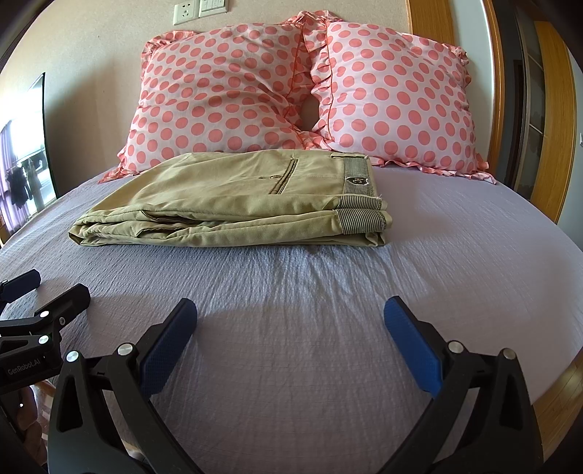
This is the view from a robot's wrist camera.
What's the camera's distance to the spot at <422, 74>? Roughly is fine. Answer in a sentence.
Along the camera's viewing axis, the spot at <422, 74> is 32 cm out.

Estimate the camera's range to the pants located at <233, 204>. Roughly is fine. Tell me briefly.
The pants located at <233, 204> sit 16 cm from the camera.

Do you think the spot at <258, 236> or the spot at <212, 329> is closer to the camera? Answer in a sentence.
Comparing the spot at <258, 236> and the spot at <212, 329>, the smaller distance from the camera belongs to the spot at <212, 329>.

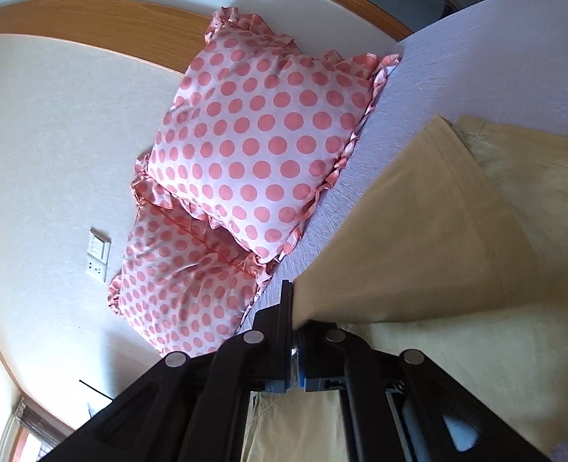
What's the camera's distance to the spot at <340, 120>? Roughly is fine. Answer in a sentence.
Along the camera's viewing axis, the spot at <340, 120> is 34 cm out.

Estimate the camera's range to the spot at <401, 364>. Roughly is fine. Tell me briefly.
The spot at <401, 364> sits 6 cm from the camera.

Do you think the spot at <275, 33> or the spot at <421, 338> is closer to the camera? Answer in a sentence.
Comparing the spot at <275, 33> and the spot at <421, 338>, the smaller distance from the camera belongs to the spot at <421, 338>.

